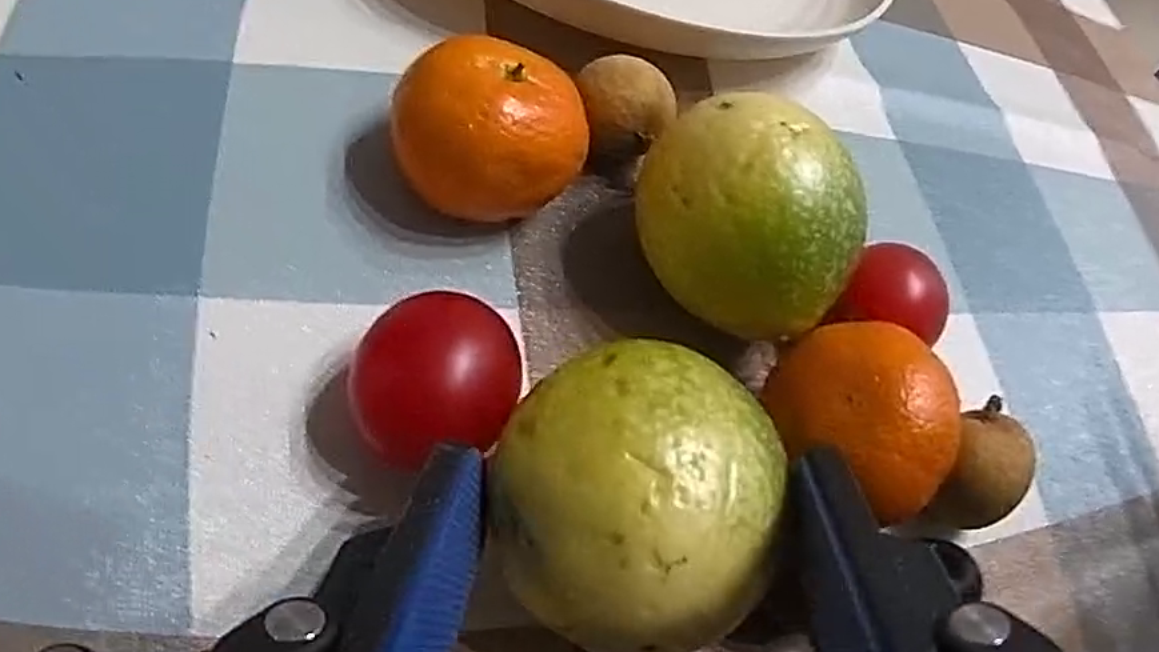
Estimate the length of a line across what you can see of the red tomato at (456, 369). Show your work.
True span ≈ 2.9 cm
Edge pixels: (349, 403), (520, 350)
Apparent span = √((520 − 349)² + (403 − 350)²) = 179 px
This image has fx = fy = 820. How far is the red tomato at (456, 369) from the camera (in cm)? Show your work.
Distance from the camera = focal length × true span ÷ apparent span = 820 × 2.9 ÷ 179 = 13.3 cm
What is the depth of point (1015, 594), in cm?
17.2
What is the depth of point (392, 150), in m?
0.178
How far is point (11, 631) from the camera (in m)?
0.094
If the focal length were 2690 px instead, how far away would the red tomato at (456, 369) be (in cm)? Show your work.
Distance from the camera = focal length × true span ÷ apparent span = 2690 × 2.9 ÷ 179 = 43.6 cm
